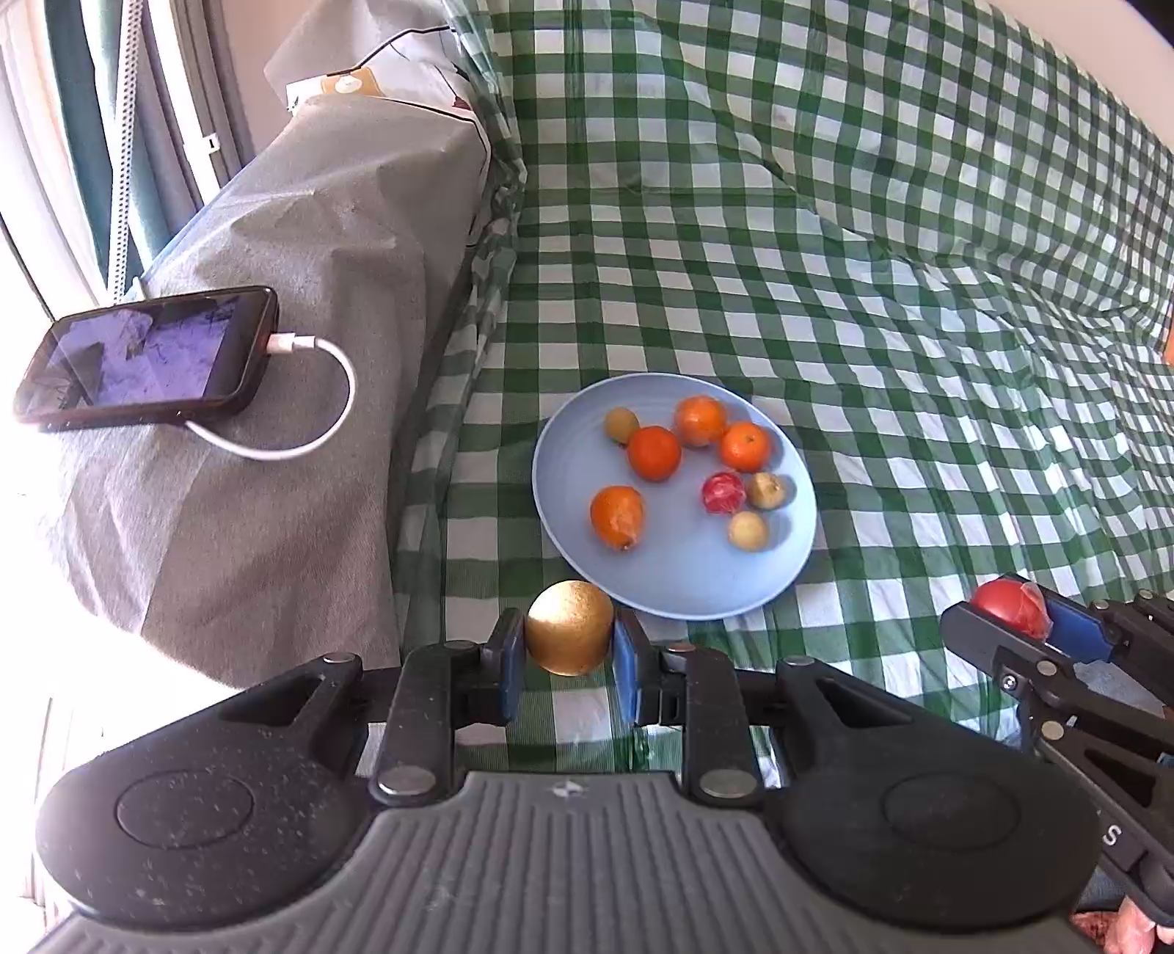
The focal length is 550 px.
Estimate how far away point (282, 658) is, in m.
0.200
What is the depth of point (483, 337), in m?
0.414
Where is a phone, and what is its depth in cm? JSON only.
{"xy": [173, 359], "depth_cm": 19.2}
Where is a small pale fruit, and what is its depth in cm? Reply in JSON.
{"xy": [748, 531], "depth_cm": 33.6}
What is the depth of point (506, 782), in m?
0.060
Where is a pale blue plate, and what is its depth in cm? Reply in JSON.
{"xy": [682, 571], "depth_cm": 33.5}
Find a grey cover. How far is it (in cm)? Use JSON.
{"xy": [242, 568], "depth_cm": 18.7}
